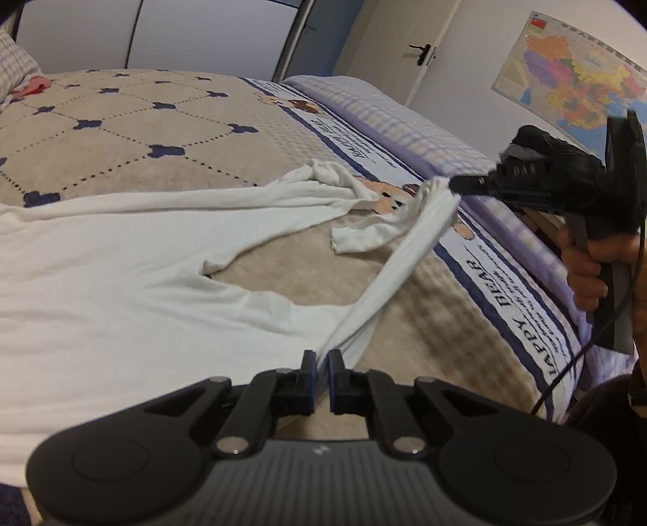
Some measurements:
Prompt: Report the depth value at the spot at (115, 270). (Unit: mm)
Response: 188 millimetres.

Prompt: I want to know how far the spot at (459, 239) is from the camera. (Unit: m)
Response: Its depth is about 0.465 metres.

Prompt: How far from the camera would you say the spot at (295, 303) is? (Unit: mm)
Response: Maybe 244 millimetres.

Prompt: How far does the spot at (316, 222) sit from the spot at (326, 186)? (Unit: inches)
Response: Just about 2.8 inches.

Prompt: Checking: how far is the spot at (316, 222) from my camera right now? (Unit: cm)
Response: Maybe 34.3 centimetres.

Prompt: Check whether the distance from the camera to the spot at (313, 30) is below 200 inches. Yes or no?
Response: yes

